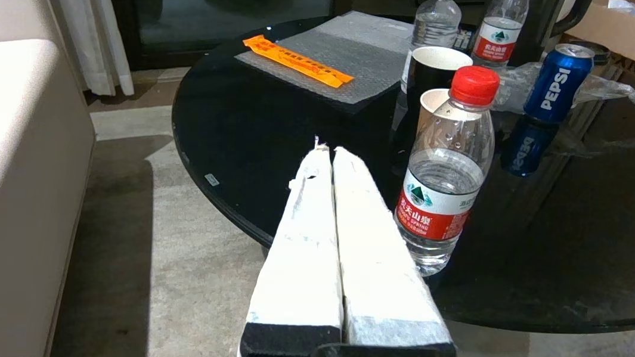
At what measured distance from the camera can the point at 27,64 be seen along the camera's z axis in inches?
28.21

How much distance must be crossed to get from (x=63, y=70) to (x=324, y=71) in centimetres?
57.7

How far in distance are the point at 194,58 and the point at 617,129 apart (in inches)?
61.42

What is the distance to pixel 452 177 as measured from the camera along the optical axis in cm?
31.8

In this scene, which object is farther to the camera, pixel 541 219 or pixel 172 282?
pixel 172 282

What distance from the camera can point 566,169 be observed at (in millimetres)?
569

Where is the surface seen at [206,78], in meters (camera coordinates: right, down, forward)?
(-0.212, -0.187, 0.716)

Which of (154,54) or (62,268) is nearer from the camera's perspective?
(62,268)

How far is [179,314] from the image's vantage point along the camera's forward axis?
31.73 inches

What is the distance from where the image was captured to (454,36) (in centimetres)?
63.8

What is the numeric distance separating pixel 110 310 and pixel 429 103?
0.76 meters

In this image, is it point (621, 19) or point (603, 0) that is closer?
point (621, 19)

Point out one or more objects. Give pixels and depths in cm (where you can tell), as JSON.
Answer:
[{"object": "blue can", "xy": [558, 83], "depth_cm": 62.1}, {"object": "red-capped water bottle", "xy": [445, 181]}]

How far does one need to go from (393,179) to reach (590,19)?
5.756ft

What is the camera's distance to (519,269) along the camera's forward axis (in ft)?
1.39

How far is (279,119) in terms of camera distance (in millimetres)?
627

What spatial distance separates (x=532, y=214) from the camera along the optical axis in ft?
1.62

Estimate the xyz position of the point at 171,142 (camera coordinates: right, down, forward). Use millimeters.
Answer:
(-503, -124, 1292)
